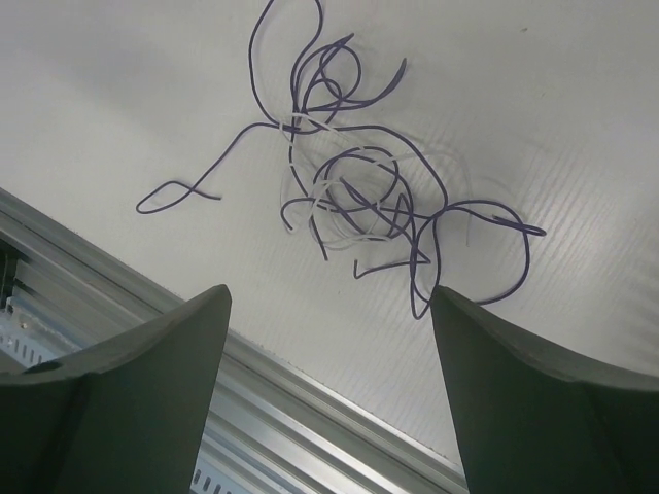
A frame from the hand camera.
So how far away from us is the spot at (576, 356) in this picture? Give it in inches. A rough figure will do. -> The spot at (576, 356) sits about 3 in away.
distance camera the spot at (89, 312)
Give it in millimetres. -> 362 mm.
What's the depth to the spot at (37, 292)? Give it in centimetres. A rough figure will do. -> The spot at (37, 292) sits about 38 cm away.
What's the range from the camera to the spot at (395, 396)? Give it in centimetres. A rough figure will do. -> The depth is 28 cm.
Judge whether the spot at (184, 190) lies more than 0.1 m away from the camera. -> Yes.
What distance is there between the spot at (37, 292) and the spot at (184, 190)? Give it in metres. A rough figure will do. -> I get 0.21 m.
